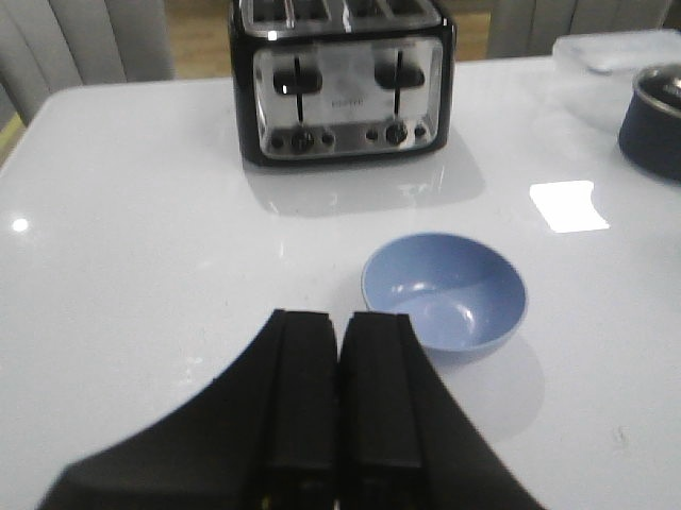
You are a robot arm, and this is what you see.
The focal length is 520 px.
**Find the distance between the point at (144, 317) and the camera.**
~48.1 cm

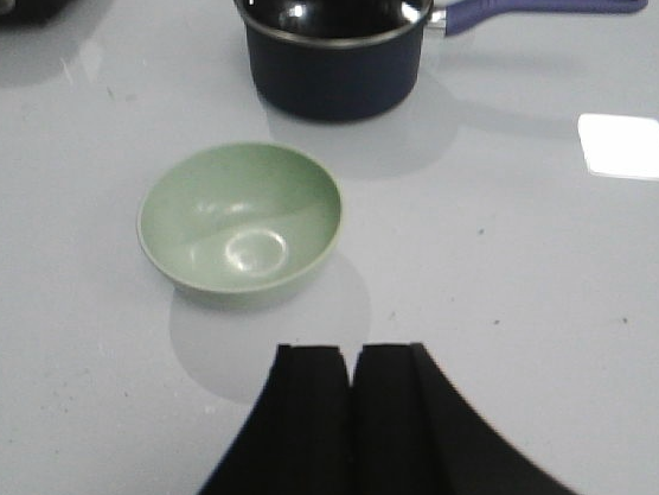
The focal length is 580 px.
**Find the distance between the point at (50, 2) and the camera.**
~58.9 cm

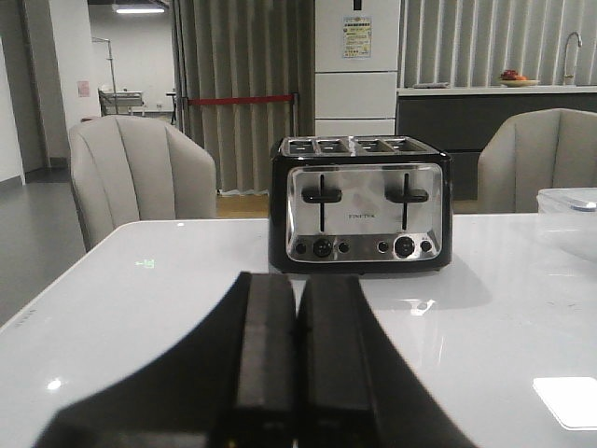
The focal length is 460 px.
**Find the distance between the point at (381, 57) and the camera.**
~293.5 cm

